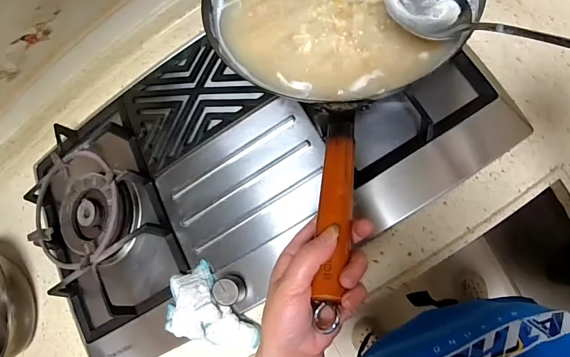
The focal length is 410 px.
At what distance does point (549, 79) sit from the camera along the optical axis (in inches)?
19.50

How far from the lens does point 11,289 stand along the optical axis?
591mm

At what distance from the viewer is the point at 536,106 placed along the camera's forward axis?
50.0 centimetres

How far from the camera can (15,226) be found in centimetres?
70.5

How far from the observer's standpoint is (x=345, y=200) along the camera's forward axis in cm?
33.8

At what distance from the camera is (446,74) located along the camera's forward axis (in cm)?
55.3

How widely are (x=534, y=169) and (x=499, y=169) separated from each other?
5.3cm

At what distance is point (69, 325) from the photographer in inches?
24.21

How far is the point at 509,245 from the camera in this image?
1.127m

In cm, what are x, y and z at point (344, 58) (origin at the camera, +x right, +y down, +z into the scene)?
(6.3, -12.7, 42.2)

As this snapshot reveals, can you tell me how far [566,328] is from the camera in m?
0.209

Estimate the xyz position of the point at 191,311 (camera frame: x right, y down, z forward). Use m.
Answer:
(-0.124, 0.174, 0.511)

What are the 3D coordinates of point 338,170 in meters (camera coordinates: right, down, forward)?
(0.046, -0.007, 0.351)

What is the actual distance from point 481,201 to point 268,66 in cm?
31.8
